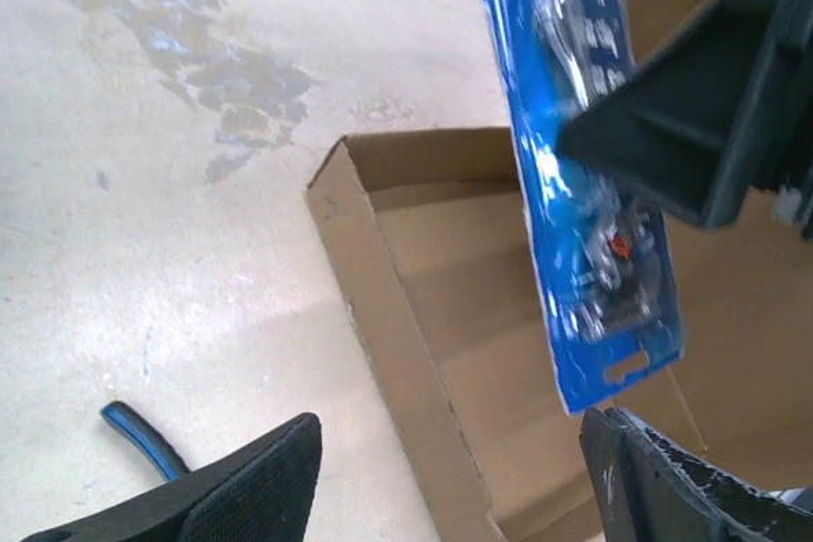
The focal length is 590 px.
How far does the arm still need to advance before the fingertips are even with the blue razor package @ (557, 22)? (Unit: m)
The blue razor package @ (557, 22): 0.163 meters.
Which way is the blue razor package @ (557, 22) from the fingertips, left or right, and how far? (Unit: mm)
33 millimeters to the right, more or less.
